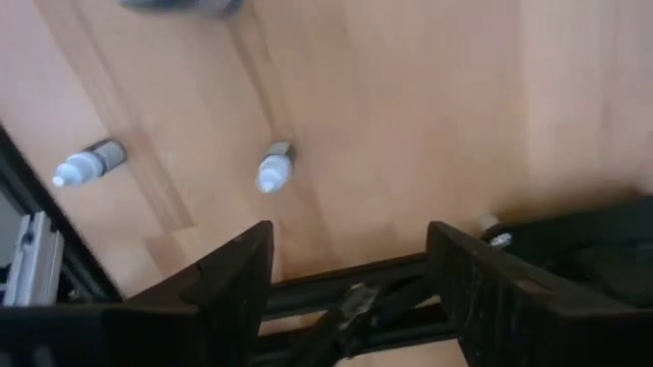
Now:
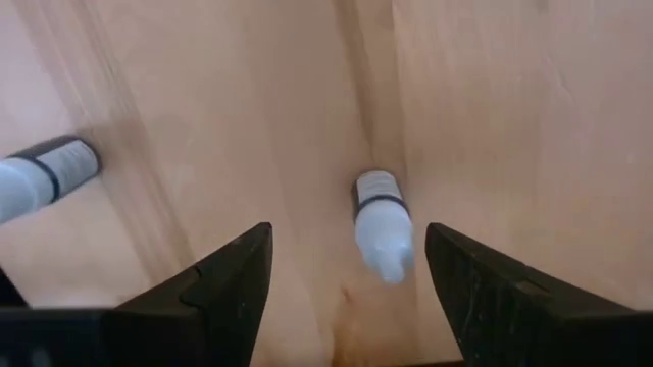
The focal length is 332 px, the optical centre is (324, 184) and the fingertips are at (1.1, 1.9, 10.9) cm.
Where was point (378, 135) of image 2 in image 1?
[276, 122]
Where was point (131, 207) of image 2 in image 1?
[145, 179]
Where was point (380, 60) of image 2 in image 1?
[269, 81]
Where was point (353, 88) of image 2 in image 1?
[257, 97]
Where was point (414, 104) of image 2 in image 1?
[292, 102]
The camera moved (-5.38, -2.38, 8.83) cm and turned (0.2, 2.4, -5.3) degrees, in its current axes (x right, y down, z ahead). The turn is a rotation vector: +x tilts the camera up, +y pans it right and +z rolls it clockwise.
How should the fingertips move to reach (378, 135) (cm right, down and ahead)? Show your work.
In image 1: (276, 122)
Lens distortion: small
With the camera's turn undone = (276, 122) rotated by (-0.2, -2.4, 5.3) degrees = (268, 118)
Disparity in x = 268 − 378 = -110 px
Pixels from centre = 268 − 324 = -56 px
Depth = (focal length × move right − pixels from centre × move ahead) ÷ disparity = (332 × (-5.38) − (-56) × 8.83) ÷ (-110) = (-1786.16 − (-494.48)) ÷ (-110) = -1291.68 ÷ (-110) = 11.7 cm
Right of the camera = (x − centre x) × depth ÷ focal length = (378 − 324) × 11.7 ÷ 332 = 1.9 cm
Down from the camera = (y − centre y) × depth ÷ focal length = (135 − 184) × 11.7 ÷ 332 = -1.7 cm
Offset = (right, down, depth) − fingertips = (1.9, -1.7, 11.7) − (1.1, 1.9, 10.9) = (0.8, -3.6, 0.8) cm
Would closing now pinch that exact spot? no
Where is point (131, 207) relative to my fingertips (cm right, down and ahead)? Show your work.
In image 1: (145, 179)
Lens distortion: small
With the camera's turn undone = (145, 179) rotated by (-0.2, -2.4, 5.3) degrees = (128, 162)
Disparity in y = 162 − 207 = -45 px
Pixels from centre = 162 − 184 = -22 px
Depth = (focal length × move down − pixels from centre × move ahead) ÷ disparity = (332 × (-2.38) − (-22) × 8.83) ÷ (-45) = (-790.16 − (-194.26)) ÷ (-45) = -595.9 ÷ (-45) = 13.2 cm
Right of the camera = (x − centre x) × depth ÷ focal length = (131 − 324) × 13.2 ÷ 332 = -7.7 cm
Down from the camera = (y − centre y) × depth ÷ focal length = (207 − 184) × 13.2 ÷ 332 = 0.9 cm
Offset = (right, down, depth) − fingertips = (-7.7, 0.9, 13.2) − (1.1, 1.9, 10.9) = (-8.8, -1.0, 2.3) cm
Would closing now pinch that exact spot? no
